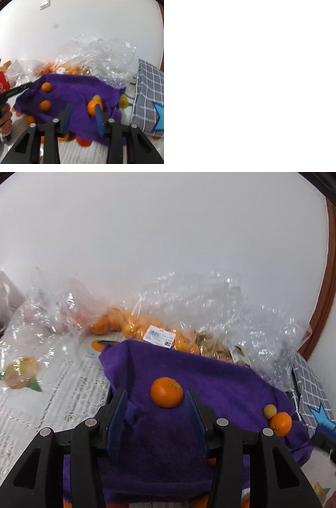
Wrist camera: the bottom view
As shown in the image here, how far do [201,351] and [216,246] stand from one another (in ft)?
0.914

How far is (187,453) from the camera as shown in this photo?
0.466ft

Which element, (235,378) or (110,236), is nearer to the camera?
(235,378)

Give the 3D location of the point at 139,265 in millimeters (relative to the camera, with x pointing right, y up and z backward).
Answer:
(-67, 183, -358)

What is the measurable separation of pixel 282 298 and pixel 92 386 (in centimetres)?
60.2

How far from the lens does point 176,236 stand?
334 millimetres

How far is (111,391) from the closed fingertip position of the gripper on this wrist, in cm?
5.9

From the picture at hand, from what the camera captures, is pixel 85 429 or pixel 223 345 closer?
pixel 85 429

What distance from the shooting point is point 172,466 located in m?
0.123

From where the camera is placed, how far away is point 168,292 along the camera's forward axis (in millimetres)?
348

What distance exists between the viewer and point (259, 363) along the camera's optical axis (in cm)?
31.3

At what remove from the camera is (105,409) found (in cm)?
8.4

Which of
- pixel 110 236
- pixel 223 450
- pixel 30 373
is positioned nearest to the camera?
pixel 223 450

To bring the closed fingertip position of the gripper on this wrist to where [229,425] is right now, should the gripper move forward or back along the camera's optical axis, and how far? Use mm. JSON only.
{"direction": "back", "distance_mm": 54}

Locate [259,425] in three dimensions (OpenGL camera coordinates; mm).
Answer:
(155, -136, -201)

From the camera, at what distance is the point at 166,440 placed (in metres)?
0.150

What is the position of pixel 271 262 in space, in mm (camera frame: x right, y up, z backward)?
(329, 248, -379)

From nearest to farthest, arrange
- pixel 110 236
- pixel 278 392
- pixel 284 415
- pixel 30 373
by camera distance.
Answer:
pixel 30 373
pixel 284 415
pixel 278 392
pixel 110 236

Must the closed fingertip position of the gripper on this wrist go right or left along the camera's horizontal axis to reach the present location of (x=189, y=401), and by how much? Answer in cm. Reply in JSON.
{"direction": "right", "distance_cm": 2.5}

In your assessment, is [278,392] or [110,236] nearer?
[278,392]

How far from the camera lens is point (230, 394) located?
0.255 meters

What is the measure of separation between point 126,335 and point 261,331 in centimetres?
30.8

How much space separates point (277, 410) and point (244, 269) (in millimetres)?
368

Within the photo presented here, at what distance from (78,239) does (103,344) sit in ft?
0.958

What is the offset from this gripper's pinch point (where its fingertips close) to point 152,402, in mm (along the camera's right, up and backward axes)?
(-10, -36, -67)

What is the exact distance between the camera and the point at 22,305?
0.174 metres

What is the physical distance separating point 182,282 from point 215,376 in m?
0.212
